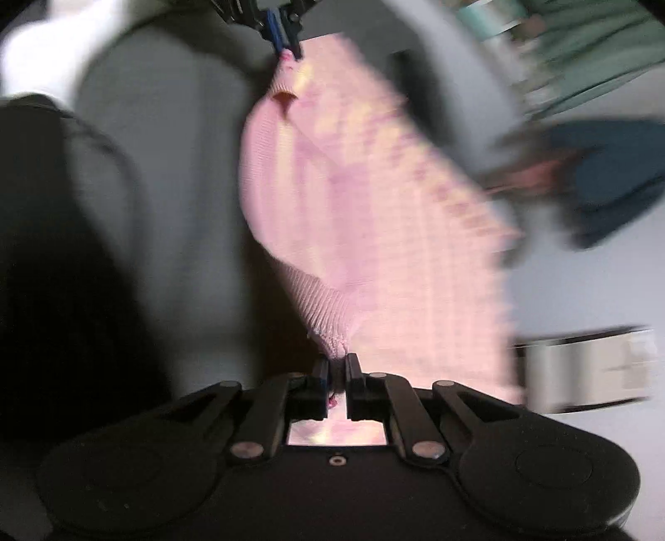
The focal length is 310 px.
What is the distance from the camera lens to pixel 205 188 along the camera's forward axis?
0.240 metres

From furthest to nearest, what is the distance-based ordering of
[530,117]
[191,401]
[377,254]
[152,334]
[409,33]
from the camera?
1. [530,117]
2. [409,33]
3. [377,254]
4. [152,334]
5. [191,401]

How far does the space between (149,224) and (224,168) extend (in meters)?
0.088

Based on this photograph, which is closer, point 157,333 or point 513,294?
point 157,333

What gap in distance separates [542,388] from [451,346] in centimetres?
114.7

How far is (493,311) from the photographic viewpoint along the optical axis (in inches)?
21.75

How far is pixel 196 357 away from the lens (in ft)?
0.708

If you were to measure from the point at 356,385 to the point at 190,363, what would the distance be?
0.538ft

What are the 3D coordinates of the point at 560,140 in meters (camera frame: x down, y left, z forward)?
(-0.600, -0.888, 0.904)

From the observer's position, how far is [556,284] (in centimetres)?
132.4

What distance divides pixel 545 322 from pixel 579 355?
0.272m

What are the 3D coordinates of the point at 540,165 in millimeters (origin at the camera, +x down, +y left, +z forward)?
(-574, -919, 1120)

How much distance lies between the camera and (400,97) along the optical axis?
18.96 inches

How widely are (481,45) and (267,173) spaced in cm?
115.3

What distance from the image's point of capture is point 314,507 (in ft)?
0.139

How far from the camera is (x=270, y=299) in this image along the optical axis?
266mm

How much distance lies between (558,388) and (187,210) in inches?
65.47

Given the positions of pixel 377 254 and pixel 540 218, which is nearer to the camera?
pixel 377 254

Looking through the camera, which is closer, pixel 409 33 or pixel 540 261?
pixel 409 33

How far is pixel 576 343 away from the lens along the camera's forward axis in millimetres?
1168

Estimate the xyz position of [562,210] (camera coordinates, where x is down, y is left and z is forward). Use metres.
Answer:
(-0.418, -1.167, 1.286)

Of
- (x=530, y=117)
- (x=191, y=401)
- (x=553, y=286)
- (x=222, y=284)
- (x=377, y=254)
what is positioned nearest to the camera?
(x=191, y=401)

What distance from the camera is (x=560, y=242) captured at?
51.41 inches
